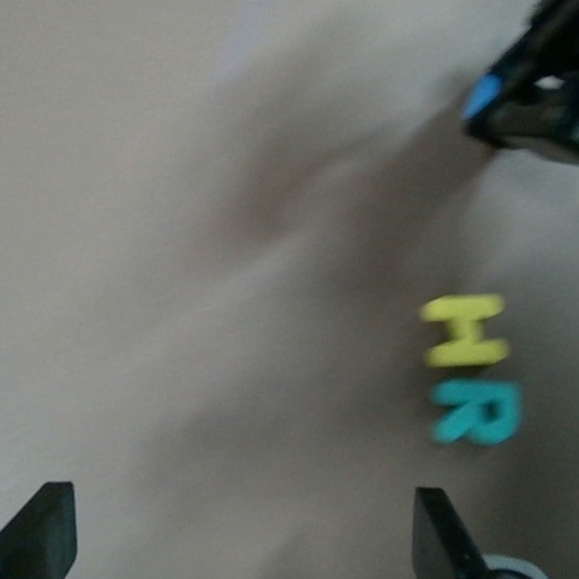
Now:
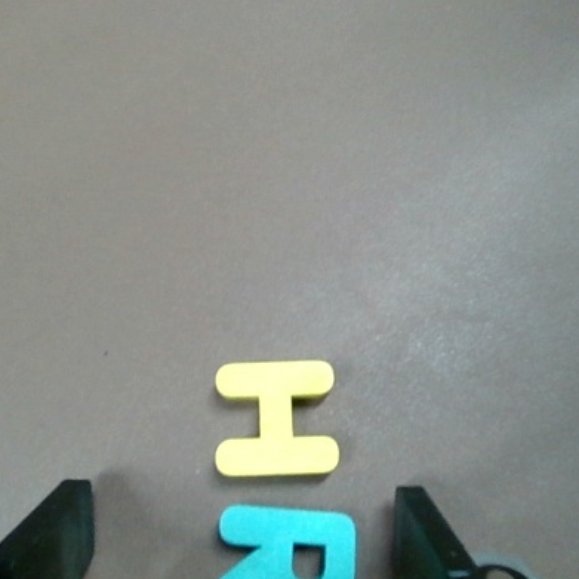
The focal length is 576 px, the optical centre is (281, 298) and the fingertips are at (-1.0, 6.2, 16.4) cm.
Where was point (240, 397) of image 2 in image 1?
[444, 319]
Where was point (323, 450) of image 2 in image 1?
[498, 348]
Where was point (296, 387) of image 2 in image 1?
[479, 312]
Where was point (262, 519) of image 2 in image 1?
[463, 390]
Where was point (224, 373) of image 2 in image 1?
[429, 306]
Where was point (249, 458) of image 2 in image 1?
[450, 356]
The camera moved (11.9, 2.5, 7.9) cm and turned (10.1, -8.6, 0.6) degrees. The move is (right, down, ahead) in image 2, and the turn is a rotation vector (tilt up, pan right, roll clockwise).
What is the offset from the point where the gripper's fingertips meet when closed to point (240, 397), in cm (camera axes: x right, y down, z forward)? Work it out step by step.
Match in image 1: (444, 319)
Lens distortion: small
With the camera's turn undone = (444, 319) rotated by (-10.1, 8.6, -0.6) degrees = (548, 424)
Parallax in x = 548 − 240 = 308 px
Pixels from centre = 548 − 281 = 267 px
Depth = (focal length × move right − pixels from centre × move ahead) / parallax = (576 × 11.9 − 267 × 7.9) / 308 = (6854.4 − 2109.3) / 308 = 4745.1 / 308 = 15.4 cm
Right of the camera = (x − centre x) × depth / focal length = (240 − 281) × 15.4 / 576 = -1.1 cm
Down from the camera = (y − centre y) × depth / focal length = (397 − 298) × 15.4 / 576 = 2.6 cm
From the fingertips = (right, down, depth) − fingertips = (-1.1, 2.6, 15.4) − (-1.0, 6.2, 16.4) = (-0.1, -3.6, -1.0) cm
Is that point where the fingertips would close? no
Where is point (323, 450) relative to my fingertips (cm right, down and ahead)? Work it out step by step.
Match in image 1: (498, 348)
Lens distortion: small
With the camera's turn undone = (498, 348) rotated by (-10.1, 8.6, -0.6) degrees = (614, 458)
Parallax in x = 614 − 323 = 291 px
Pixels from centre = 614 − 281 = 333 px
Depth = (focal length × move right − pixels from centre × move ahead) / parallax = (576 × 11.9 − 333 × 7.9) / 291 = (6854.4 − 2630.7) / 291 = 4223.7 / 291 = 14.5 cm
Right of the camera = (x − centre x) × depth / focal length = (323 − 281) × 14.5 / 576 = 1.1 cm
Down from the camera = (y − centre y) × depth / focal length = (450 − 298) × 14.5 / 576 = 3.8 cm
From the fingertips = (right, down, depth) − fingertips = (1.1, 3.8, 14.5) − (-1.0, 6.2, 16.4) = (2.1, -2.4, -1.9) cm
Is that point where the fingertips would close? no
